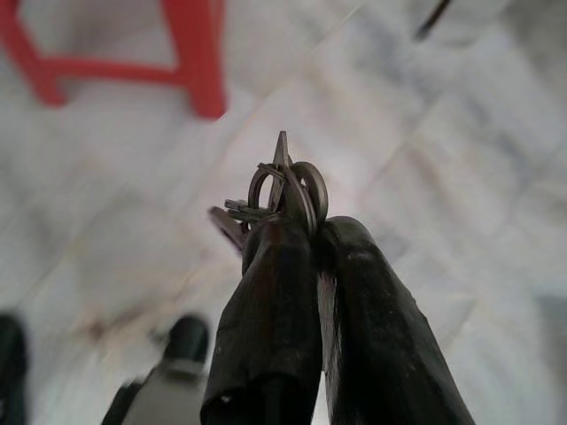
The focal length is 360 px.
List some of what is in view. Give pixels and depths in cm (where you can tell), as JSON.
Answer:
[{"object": "key ring", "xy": [289, 189]}, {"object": "marble floor", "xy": [460, 159], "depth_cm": 77.6}]

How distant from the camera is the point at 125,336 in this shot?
1.898 feet

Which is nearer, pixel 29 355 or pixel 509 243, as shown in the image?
pixel 29 355

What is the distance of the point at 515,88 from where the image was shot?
32.46 inches

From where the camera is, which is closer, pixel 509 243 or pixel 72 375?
pixel 72 375

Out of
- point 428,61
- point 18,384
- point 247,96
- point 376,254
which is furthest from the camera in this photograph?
point 428,61

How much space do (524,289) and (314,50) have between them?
2.247 feet

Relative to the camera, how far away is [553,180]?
0.81 m

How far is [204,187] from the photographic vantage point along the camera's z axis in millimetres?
646

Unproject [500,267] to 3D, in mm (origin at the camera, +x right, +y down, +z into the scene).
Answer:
(467, 129, 758)

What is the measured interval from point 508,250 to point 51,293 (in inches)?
34.89

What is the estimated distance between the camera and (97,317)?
57.6cm

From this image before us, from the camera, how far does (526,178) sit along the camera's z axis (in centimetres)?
79.9

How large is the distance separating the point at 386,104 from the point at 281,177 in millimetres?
736

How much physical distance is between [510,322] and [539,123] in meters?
0.46

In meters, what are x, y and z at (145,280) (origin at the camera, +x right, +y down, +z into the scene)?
(-0.233, 0.123, 0.601)

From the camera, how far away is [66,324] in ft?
1.86

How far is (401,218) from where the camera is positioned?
2.330ft
